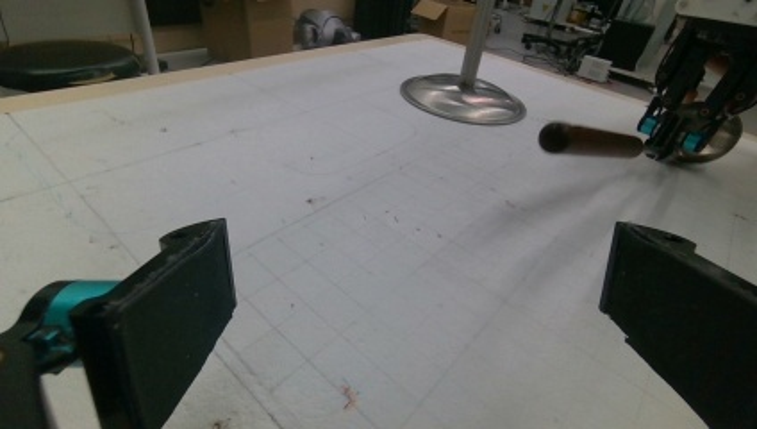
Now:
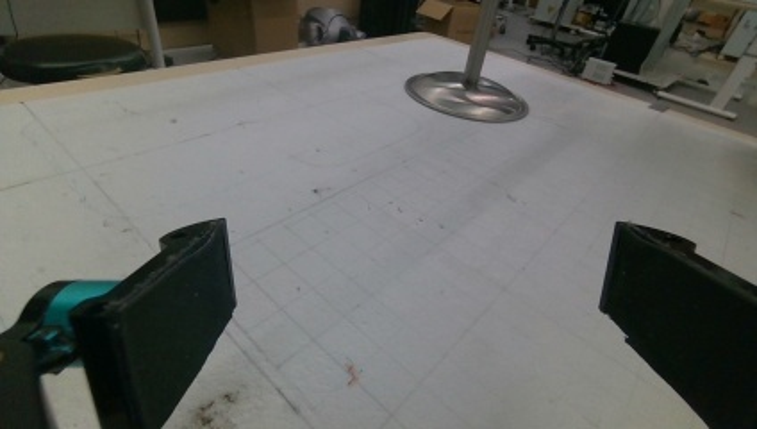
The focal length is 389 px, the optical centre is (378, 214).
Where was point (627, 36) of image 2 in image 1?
[622, 34]
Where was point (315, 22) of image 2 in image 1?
[309, 24]
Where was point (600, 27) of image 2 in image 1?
[595, 25]
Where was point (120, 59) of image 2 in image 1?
[113, 65]
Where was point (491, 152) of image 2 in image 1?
[489, 157]
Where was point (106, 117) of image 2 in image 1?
[94, 127]
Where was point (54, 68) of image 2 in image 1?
[46, 75]
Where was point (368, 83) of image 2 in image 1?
[363, 86]
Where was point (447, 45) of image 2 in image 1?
[442, 46]
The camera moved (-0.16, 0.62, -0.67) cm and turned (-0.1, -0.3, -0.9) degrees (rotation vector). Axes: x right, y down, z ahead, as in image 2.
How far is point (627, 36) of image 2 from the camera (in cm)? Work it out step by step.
Match in image 1: (622, 34)
Lens distortion: small
Corrected for the turn = (622, 34) rotated by (0.1, 0.3, 0.9) degrees = (628, 36)
Shift in x = 628 - 627 = 1 px, too small to triangulate
Depth by eye ~ 298.5 cm
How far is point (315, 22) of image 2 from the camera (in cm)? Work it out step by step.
Match in image 1: (309, 24)
Lens distortion: small
Corrected for the turn = (309, 24) rotated by (0.1, 0.3, 0.9) degrees = (314, 22)
Shift in x = 314 - 315 = -1 px, too small to triangulate
Depth by eye ~ 254.7 cm
